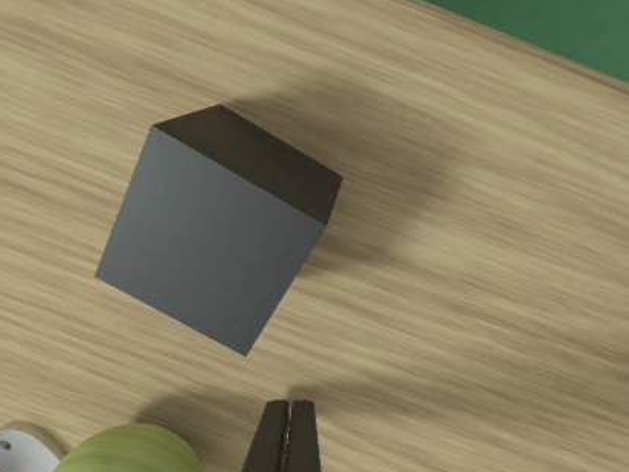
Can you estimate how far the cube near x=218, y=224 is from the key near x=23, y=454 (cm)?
12.0

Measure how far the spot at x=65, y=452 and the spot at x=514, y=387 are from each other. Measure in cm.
13.2

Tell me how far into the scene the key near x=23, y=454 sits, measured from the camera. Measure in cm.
13.5

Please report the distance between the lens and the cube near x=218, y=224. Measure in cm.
6.8

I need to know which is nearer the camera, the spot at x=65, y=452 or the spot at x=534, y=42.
spot at x=65, y=452

